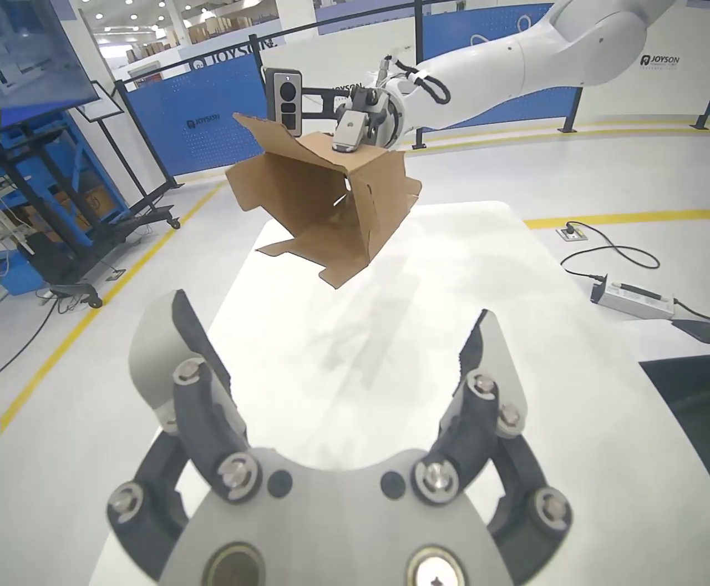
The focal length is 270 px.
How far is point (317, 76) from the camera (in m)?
2.387
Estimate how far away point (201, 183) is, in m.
3.168
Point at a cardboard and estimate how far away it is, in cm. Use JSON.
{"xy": [339, 226], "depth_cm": 26.1}
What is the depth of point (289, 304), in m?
0.456
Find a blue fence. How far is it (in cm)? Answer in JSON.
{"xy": [450, 31], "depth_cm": 205.7}
